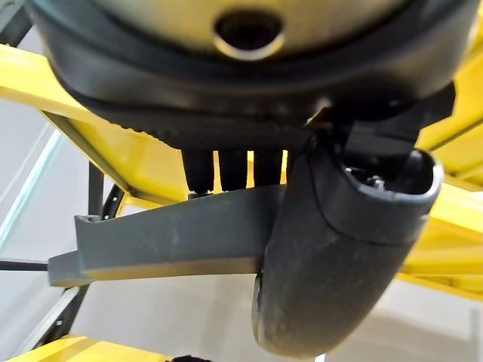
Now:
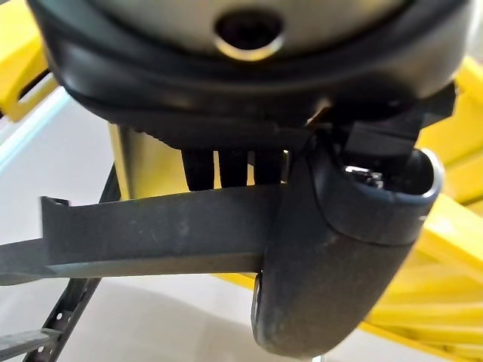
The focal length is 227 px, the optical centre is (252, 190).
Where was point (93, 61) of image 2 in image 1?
on the gripper
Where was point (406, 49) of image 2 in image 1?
on the gripper
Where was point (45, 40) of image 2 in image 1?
on the gripper
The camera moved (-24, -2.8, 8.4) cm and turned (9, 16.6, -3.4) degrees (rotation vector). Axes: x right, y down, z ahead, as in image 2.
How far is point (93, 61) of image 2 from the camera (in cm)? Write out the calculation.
Same point in image 1: it moves with the camera, so can't triangulate
Depth by eye ≈ 5.3 cm
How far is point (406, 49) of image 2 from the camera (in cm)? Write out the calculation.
Same point in image 1: it moves with the camera, so can't triangulate
Depth by eye ≈ 4.8 cm
